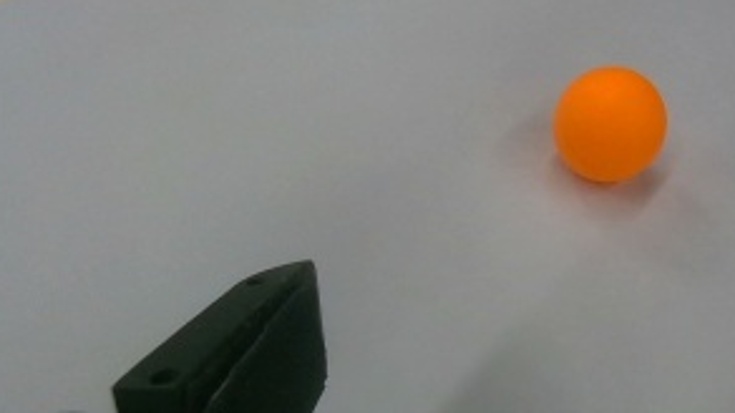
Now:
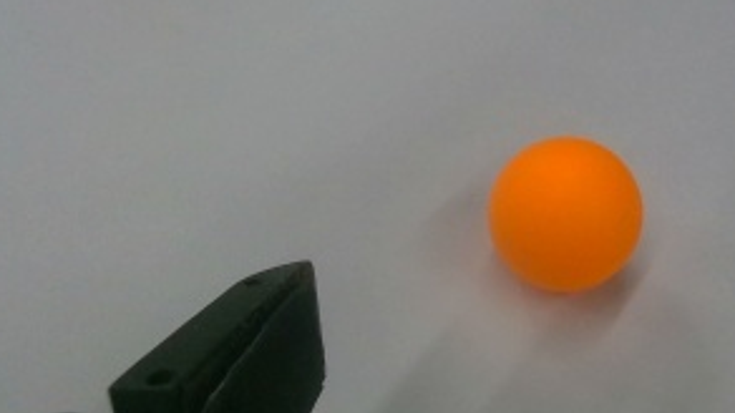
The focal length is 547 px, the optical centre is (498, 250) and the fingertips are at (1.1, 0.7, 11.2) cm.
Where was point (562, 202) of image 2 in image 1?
[609, 111]
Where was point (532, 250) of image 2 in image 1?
[585, 151]
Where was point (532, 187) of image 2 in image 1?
[587, 102]
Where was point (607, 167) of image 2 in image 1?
[642, 88]
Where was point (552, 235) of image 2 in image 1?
[601, 135]
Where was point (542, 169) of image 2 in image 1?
[594, 90]
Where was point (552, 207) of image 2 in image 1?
[601, 115]
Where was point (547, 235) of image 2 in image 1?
[597, 135]
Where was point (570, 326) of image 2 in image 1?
[612, 209]
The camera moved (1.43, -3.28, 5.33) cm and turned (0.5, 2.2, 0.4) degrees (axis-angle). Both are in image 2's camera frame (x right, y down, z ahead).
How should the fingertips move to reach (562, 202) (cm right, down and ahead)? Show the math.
In image 1: (609, 111)
Lens distortion: small
With the camera's turn undone = (609, 111) rotated by (-0.5, -2.2, -0.4) degrees = (586, 116)
Parallax in y = 116 - 202 = -86 px
Pixels from centre = 116 - 250 = -134 px
Depth = (focal length · move down - pixels from centre · move ahead) / parallax = (547 · (-3.28) - (-134) · 5.33) / (-86) = (-1794.16 - (-714.22)) / (-86) = -1079.94 / (-86) = 12.6 cm
Right of the camera = (x - centre x) · depth / focal length = (562 - 498) · 12.6 / 547 = 1.5 cm
Down from the camera = (y - centre y) · depth / focal length = (202 - 250) · 12.6 / 547 = -1.1 cm
From the fingertips = (right, down, depth) - fingertips = (1.5, -1.1, 12.6) - (1.1, 0.7, 11.2) = (0.4, -1.8, 1.4) cm
Between the fingers? no
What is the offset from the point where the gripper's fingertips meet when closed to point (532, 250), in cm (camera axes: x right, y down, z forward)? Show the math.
In image 1: (585, 151)
Lens distortion: small
With the camera's turn undone = (585, 151) rotated by (-0.5, -2.2, -0.4) degrees = (563, 156)
Parallax in y = 156 - 250 = -94 px
Pixels from centre = 156 - 250 = -94 px
Depth = (focal length · move down - pixels from centre · move ahead) / parallax = (547 · (-3.28) - (-94) · 5.33) / (-94) = (-1794.16 - (-501.02)) / (-94) = -1293.14 / (-94) = 13.8 cm
Right of the camera = (x - centre x) · depth / focal length = (532 - 498) · 13.8 / 547 = 0.9 cm
Down from the camera = (y - centre y) · depth / focal length = (250 - 250) · 13.8 / 547 = 0.0 cm
From the fingertips = (right, down, depth) - fingertips = (0.9, 0.0, 13.8) - (1.1, 0.7, 11.2) = (-0.2, -0.7, 2.6) cm
Between the fingers? no
